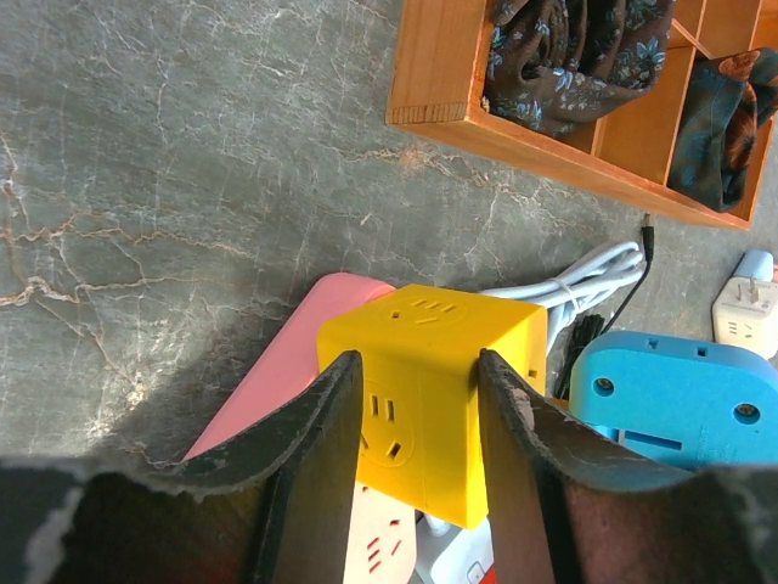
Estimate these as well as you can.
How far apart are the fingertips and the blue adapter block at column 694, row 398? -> 7.5 centimetres
